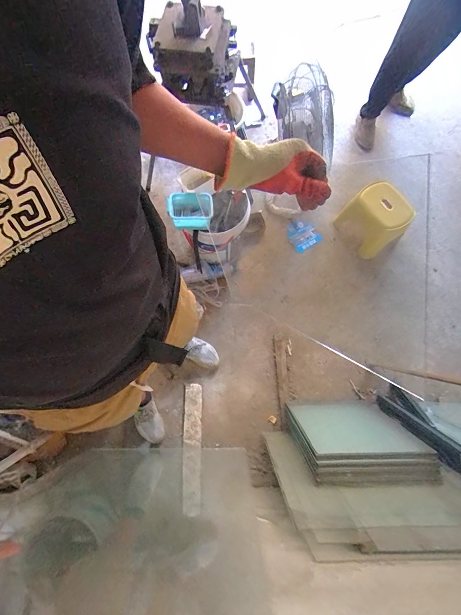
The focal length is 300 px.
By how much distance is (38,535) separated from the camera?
1.166m

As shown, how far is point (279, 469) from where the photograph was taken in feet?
3.450

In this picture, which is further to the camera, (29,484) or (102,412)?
(29,484)

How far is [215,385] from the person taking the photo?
1464 mm

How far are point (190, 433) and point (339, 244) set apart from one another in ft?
3.998

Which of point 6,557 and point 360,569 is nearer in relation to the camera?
point 360,569

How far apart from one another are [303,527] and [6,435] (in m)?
1.167

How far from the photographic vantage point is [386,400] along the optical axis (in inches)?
54.64

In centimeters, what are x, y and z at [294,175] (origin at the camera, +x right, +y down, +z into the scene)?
(10.1, -20.9, 47.6)

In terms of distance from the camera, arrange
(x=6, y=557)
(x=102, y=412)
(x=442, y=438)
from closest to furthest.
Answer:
(x=102, y=412), (x=442, y=438), (x=6, y=557)

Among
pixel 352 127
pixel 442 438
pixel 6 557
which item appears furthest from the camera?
pixel 352 127

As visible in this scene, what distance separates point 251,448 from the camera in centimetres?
136.7

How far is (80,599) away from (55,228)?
145.2 centimetres

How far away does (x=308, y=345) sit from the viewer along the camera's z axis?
1.503 m

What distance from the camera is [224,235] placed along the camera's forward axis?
1.380 metres

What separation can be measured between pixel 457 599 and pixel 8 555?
1468 mm

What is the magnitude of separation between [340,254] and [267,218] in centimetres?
44.5

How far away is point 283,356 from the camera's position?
1484mm

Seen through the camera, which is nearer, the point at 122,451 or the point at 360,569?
the point at 360,569

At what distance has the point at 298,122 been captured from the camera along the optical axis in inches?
61.62

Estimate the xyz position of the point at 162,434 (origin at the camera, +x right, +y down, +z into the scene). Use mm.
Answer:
(-300, 558, 1320)

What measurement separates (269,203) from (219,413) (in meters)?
1.165

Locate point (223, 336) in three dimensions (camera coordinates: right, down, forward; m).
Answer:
(-0.035, 0.146, 1.517)
